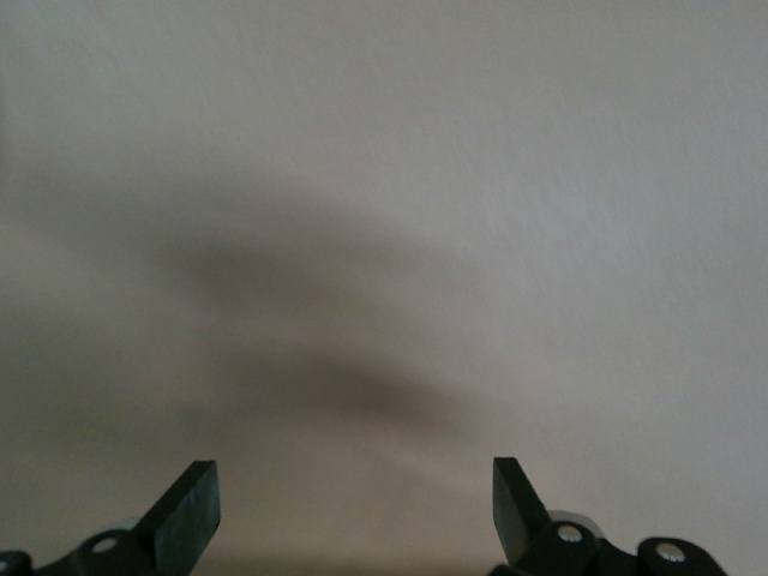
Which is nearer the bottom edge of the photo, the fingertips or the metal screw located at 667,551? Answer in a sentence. The metal screw located at 667,551 is nearer the bottom of the photo than the fingertips.
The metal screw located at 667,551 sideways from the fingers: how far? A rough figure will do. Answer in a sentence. I need to move sideways to line up with the metal screw located at 667,551, and the move is 68 millimetres right.
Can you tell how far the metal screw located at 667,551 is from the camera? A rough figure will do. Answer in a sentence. The metal screw located at 667,551 sits 95 millimetres from the camera.
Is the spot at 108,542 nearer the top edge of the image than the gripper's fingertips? No.
